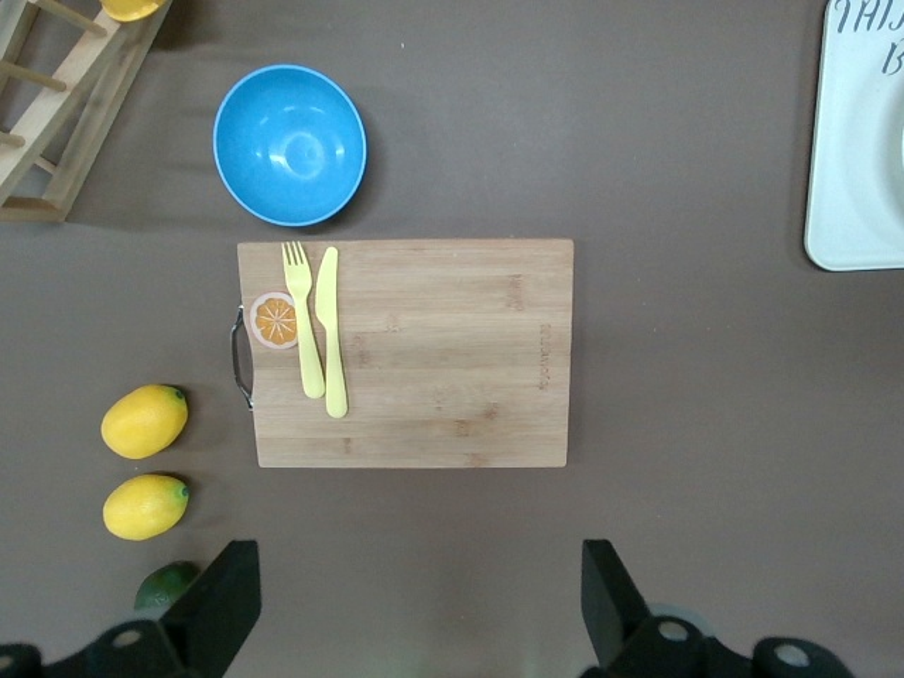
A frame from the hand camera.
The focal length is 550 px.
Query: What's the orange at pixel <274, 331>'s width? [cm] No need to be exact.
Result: 5 cm
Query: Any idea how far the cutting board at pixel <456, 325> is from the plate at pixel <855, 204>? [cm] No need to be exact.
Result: That's roughly 41 cm.
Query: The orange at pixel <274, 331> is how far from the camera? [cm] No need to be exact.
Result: Depth: 55 cm.
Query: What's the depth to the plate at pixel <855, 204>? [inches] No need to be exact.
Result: Estimated at 21 in.
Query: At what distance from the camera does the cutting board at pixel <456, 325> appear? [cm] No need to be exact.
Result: Close to 55 cm.
